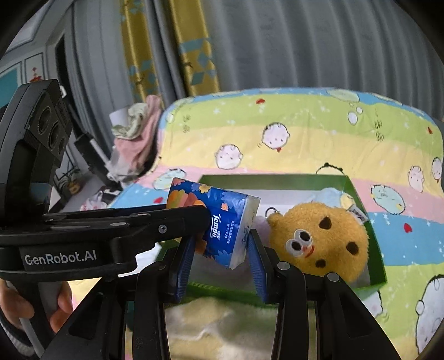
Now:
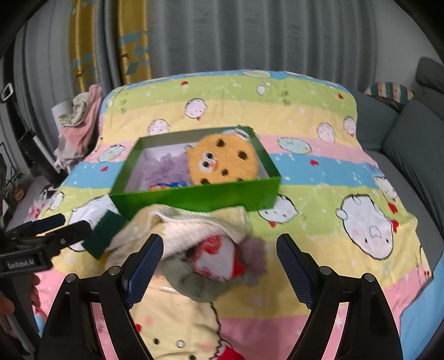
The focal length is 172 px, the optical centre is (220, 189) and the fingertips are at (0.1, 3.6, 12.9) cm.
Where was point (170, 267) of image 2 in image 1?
out of view
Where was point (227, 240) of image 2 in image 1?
out of view
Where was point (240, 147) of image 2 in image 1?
[352, 235]
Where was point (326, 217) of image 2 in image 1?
[406, 314]
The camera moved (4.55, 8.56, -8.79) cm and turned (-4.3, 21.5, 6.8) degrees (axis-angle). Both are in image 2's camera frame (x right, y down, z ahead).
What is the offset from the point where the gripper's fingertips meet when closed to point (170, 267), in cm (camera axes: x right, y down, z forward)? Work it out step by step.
Same point in image 1: out of view, so can't triangulate
Depth ≈ 17.5 cm
Right of the camera ≈ -5.6 cm
Down from the camera ≈ 8.9 cm
Offset = (right, down, depth) - fingertips = (-5.6, 8.9, 17.5) - (0.1, 3.6, 12.9) = (-5.7, 5.3, 4.6) cm
Would the fingertips close on that exact spot? no
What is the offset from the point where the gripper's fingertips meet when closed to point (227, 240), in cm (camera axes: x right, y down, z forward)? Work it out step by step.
Same point in image 1: out of view, so can't triangulate
Depth ≈ 18.7 cm
Right of the camera ≈ 0.8 cm
Down from the camera ≈ 5.7 cm
Offset = (right, down, depth) - fingertips = (0.8, 5.7, 18.7) - (0.1, 3.6, 12.9) = (0.7, 2.1, 5.8) cm
Would the fingertips close on that exact spot? no
